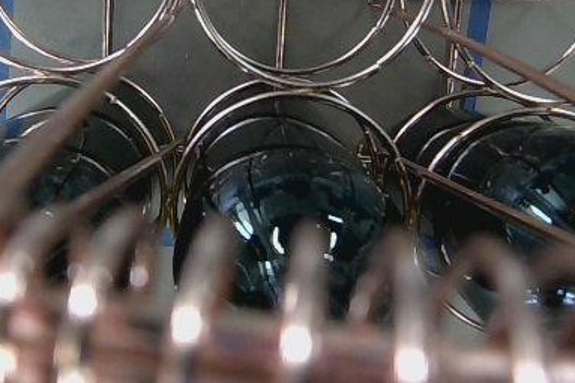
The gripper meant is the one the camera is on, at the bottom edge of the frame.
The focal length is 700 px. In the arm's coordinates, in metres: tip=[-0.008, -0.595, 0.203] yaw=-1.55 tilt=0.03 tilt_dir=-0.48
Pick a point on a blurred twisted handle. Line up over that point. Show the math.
Blurred twisted handle: at (278, 350)
Where the gripper would land: (278, 337)
Error right in the picture ≈ -0.005 m
Error up in the picture ≈ 0.030 m
Picture right, in the arm's axes = (cos(yaw), sin(yaw)) = (cos(-1.55), sin(-1.55)) = (0.021, -1.000)
Picture up, in the arm's axes = (-sin(yaw), cos(yaw)) = (1.000, 0.021)
Move = error right × picture right + error up × picture up = -0.005 × (0.021, -1.000) + 0.030 × (1.000, 0.021) = (0.030, 0.006) m
Target = tip + move = (-0.008, -0.595) + (0.030, 0.006) = (0.022, -0.589) m
Distance to move = √(0.030² + 0.006²) = 0.031 m
Lined up to begin with (within 0.02 m)? 0.031 ≥ 0.02, so no
